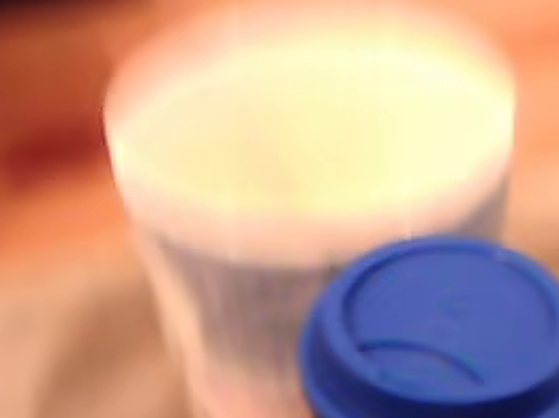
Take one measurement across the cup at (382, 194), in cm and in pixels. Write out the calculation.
Physical size ≈ 7.1 cm
Edge pixels: (147, 270), (510, 153)
Size in the image = sqrt((510 - 147)^2 + (270 - 153)^2) = 381 px
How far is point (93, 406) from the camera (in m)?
0.24
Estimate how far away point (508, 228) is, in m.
0.28
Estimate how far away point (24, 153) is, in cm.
33.7
